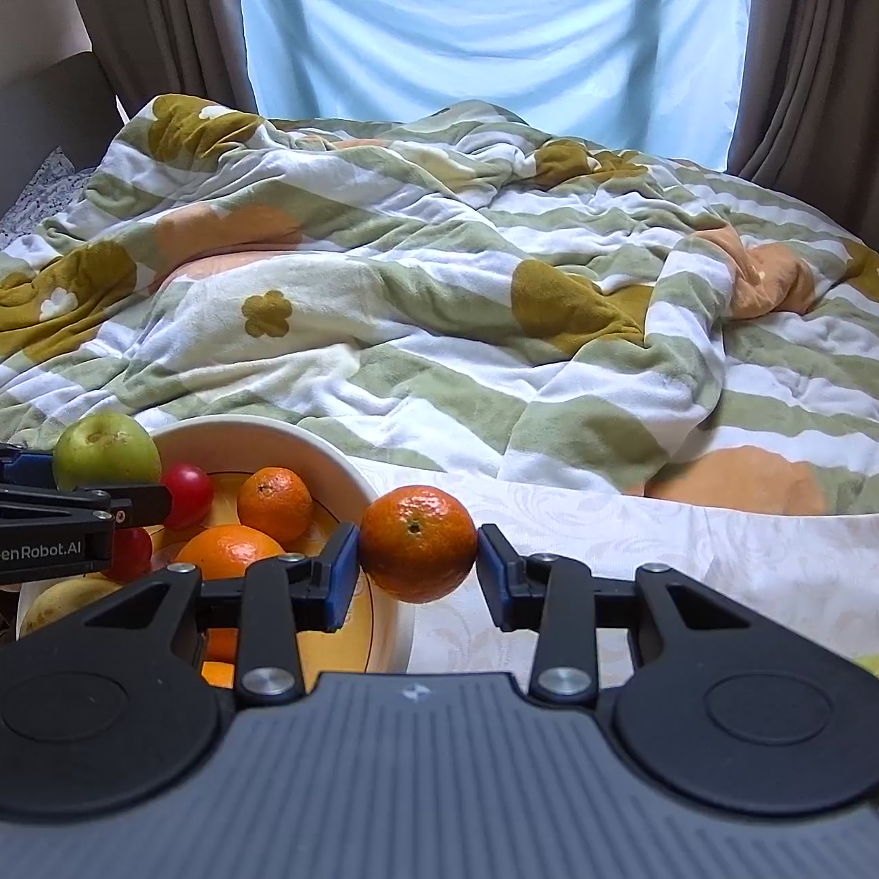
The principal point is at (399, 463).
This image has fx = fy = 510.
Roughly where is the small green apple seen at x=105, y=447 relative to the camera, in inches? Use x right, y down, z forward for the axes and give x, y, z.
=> (-5.1, 0.5, 7.3)
